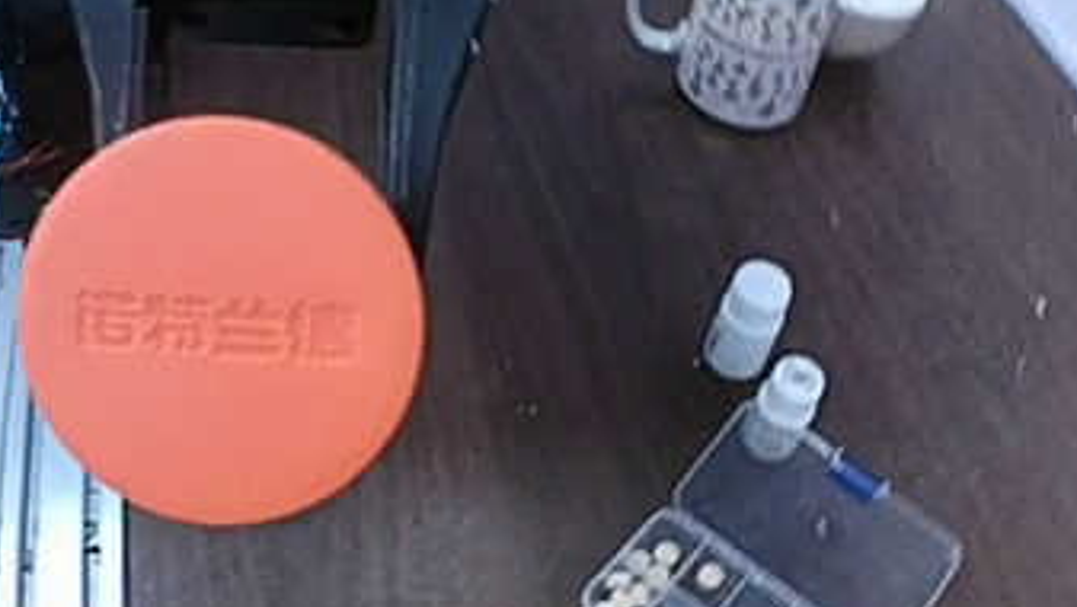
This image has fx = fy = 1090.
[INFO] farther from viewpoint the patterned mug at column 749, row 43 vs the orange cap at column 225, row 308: patterned mug
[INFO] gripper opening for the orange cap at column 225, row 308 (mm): 50
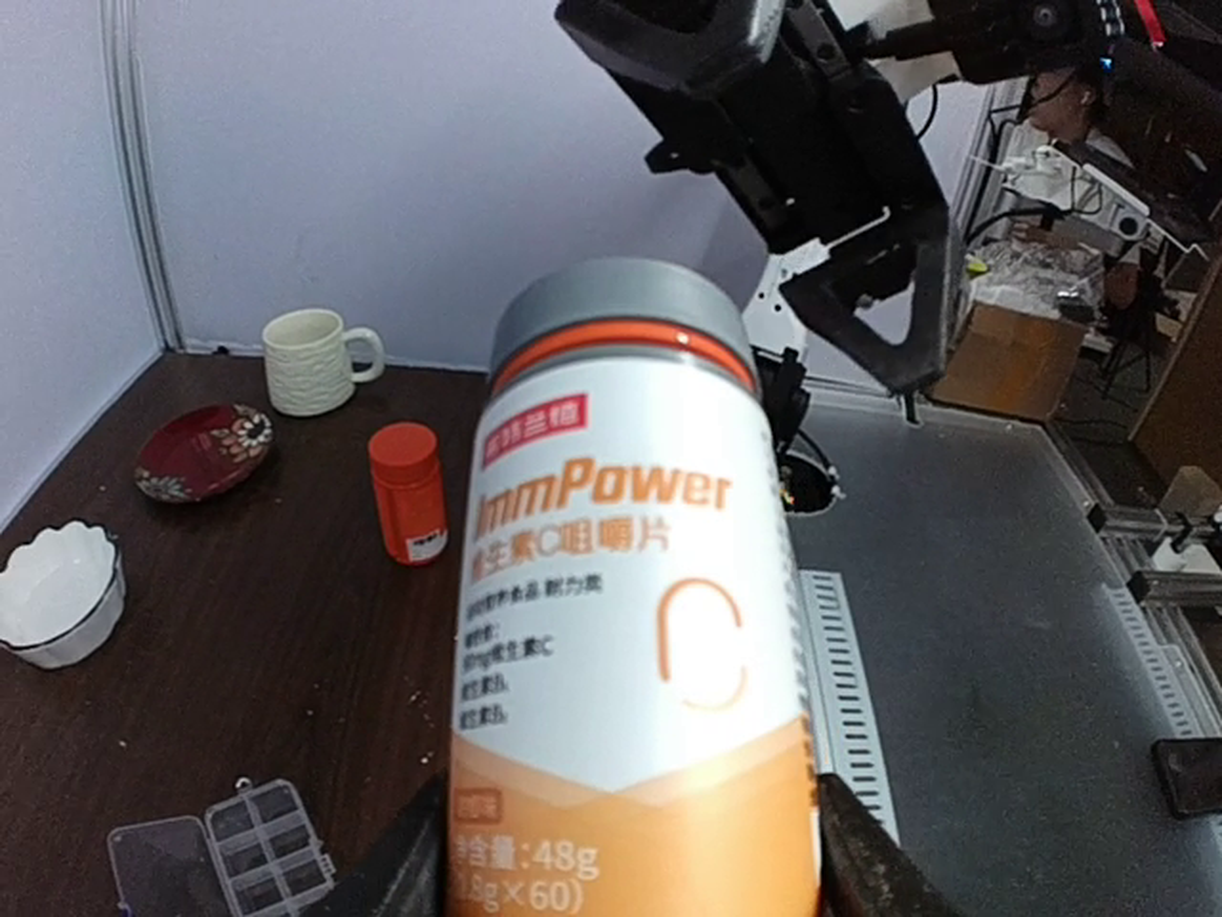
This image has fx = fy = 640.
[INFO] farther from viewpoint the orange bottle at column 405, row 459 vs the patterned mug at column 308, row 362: patterned mug
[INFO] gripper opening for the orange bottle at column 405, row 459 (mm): 50
